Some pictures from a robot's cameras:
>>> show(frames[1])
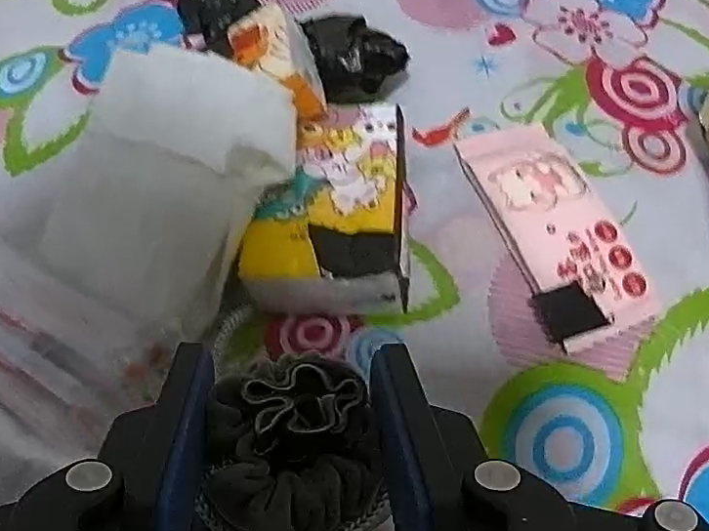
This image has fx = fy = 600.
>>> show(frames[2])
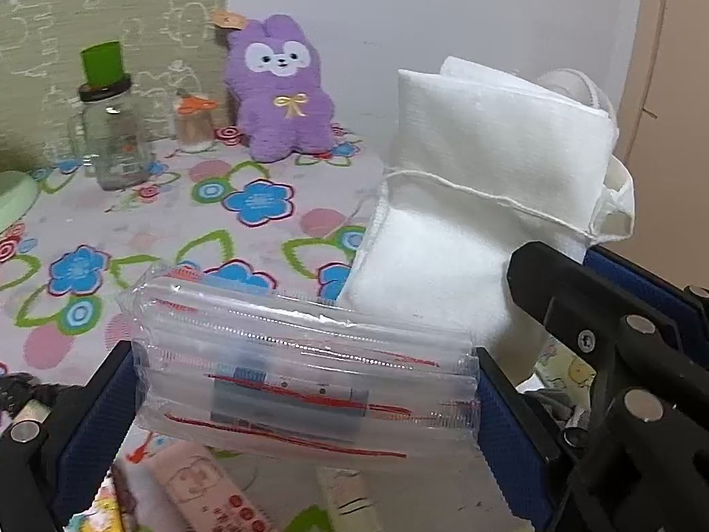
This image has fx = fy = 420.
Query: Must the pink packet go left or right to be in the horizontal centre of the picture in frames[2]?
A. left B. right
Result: B. right
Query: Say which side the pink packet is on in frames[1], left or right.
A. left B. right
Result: B. right
